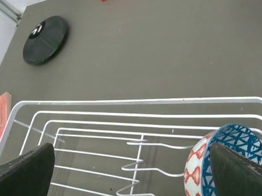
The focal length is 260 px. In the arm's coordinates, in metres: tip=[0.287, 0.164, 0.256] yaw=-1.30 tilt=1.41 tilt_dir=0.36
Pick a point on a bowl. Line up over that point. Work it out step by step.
Bowl: pixel (194, 176)
Going straight down, the gripper lands at: (193, 190)
Error right in the image ≈ 0.003 m
Error up in the image ≈ 0.012 m
Image right, in the arm's axes = (cos(yaw), sin(yaw)) = (cos(-1.30), sin(-1.30)) = (0.267, -0.964)
Image up, in the arm's axes = (-sin(yaw), cos(yaw)) = (0.964, 0.267)
Move = error right × image right + error up × image up = 0.003 × (0.267, -0.964) + 0.012 × (0.964, 0.267) = (0.012, 0.000) m
New position = tip + move = (0.287, 0.164) + (0.012, 0.000) = (0.299, 0.164) m
Length of the move = √(0.012² + 0.000²) = 0.012 m
Lined up before moving (within 0.02 m)? 0.012 < 0.02, so yes
